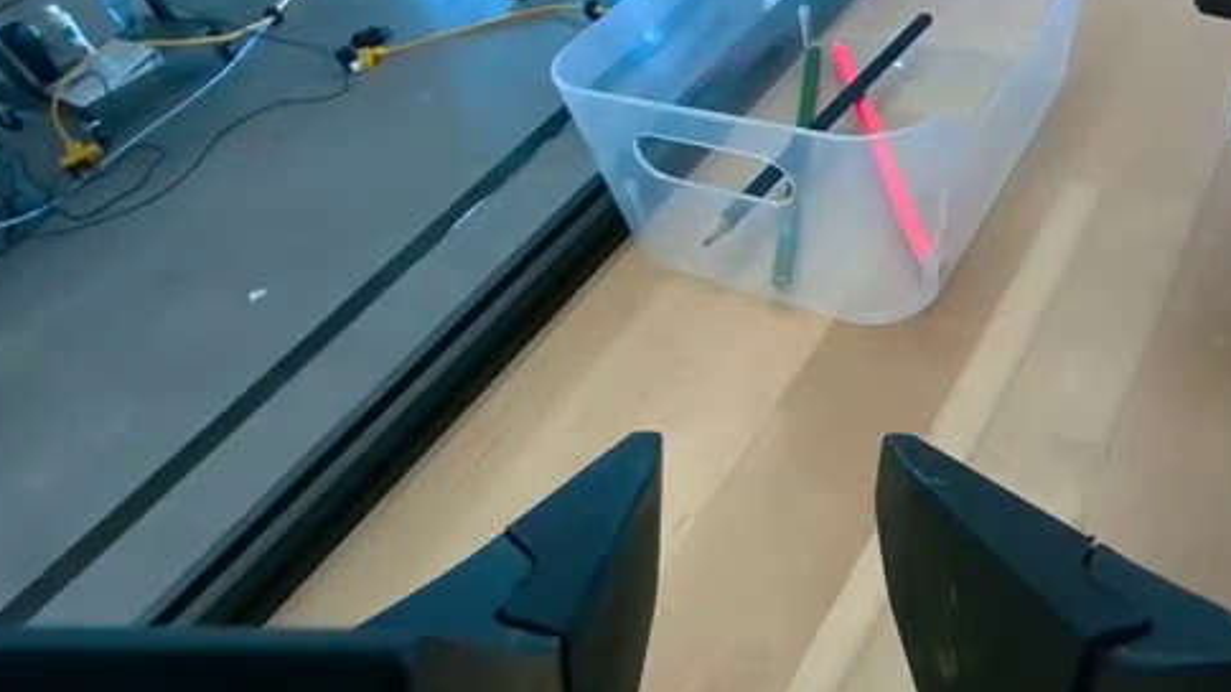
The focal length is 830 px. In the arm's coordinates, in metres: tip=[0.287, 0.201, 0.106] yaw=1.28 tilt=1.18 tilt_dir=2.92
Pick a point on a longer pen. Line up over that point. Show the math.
Longer pen: at (771, 176)
Going straight down, the gripper lands: below the image
Gap right in the image ≈ 0.002 m
Gap up in the image ≈ 0.155 m
Image right, in the arm's axes = (cos(yaw), sin(yaw)) = (cos(1.28), sin(1.28)) = (0.287, 0.958)
Image up, in the arm's axes = (-sin(yaw), cos(yaw)) = (-0.958, 0.287)
Move = gap right × image right + gap up × image up = 0.002 × (0.287, 0.958) + 0.155 × (-0.958, 0.287) = (-0.148, 0.046) m
New position = tip + move = (0.287, 0.201) + (-0.148, 0.046) = (0.139, 0.247) m
Distance to move = √((-0.148)² + 0.046²) = 0.155 m
Already lined up (within 0.02 m)? 0.155 ≥ 0.02, so no
